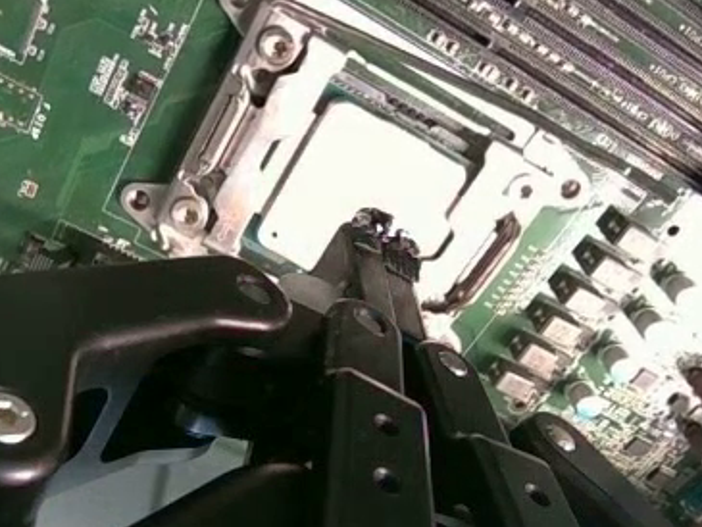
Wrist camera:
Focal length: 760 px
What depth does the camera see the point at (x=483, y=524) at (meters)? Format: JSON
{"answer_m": 0.090}
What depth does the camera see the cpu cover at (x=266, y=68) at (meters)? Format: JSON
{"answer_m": 0.173}
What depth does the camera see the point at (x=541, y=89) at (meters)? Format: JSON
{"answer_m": 0.183}
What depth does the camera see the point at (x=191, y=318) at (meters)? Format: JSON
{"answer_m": 0.099}
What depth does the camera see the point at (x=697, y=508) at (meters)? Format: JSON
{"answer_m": 0.248}
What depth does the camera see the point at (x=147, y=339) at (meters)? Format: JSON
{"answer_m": 0.093}
